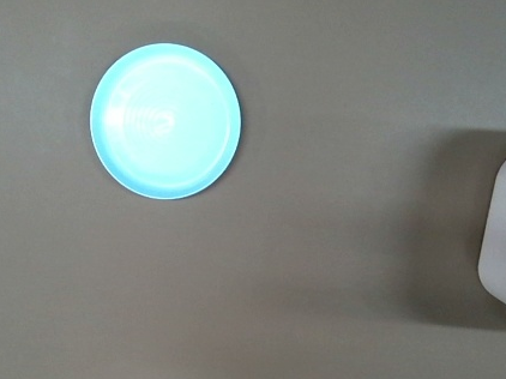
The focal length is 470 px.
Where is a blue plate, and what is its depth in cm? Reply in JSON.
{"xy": [166, 121], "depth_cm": 57.7}
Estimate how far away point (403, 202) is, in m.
0.59
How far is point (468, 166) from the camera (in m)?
0.58
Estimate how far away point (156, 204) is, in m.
0.61
